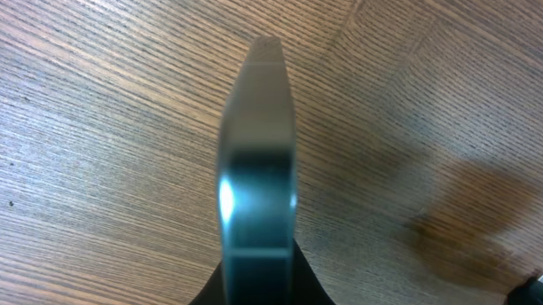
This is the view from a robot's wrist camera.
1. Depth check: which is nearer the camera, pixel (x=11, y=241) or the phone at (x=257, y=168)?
The phone at (x=257, y=168)
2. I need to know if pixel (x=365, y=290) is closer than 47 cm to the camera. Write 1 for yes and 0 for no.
1
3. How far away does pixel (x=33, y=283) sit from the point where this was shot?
17.8 cm
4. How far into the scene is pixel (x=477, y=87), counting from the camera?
15.3 cm
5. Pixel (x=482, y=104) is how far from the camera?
15.7 cm
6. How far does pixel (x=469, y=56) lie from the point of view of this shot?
14.6 cm
